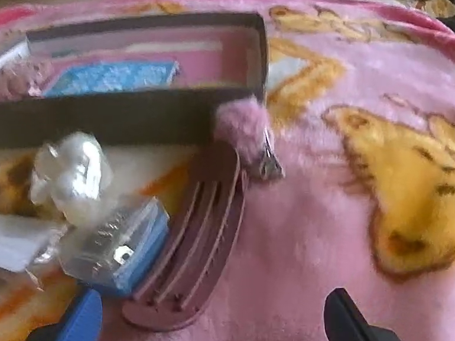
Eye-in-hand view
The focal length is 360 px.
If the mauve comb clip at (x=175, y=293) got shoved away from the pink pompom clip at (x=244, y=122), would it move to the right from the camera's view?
no

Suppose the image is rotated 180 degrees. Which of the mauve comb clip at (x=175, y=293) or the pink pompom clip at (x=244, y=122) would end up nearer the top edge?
the mauve comb clip

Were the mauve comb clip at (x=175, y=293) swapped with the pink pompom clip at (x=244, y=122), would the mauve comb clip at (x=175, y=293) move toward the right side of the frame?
yes

